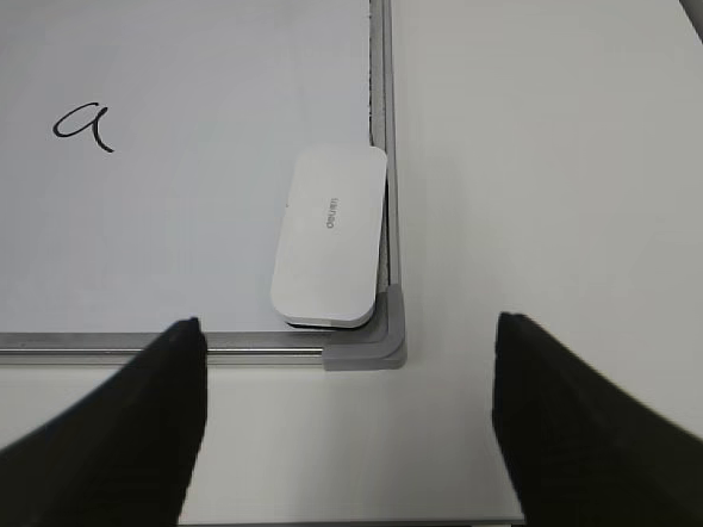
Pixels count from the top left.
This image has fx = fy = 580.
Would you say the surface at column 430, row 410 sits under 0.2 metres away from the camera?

nope

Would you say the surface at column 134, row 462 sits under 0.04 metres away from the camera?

nope

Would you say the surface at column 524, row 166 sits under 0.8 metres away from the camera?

yep

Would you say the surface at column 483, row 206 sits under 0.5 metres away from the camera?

yep

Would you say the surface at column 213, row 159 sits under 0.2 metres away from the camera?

nope

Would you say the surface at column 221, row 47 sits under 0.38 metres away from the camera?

nope

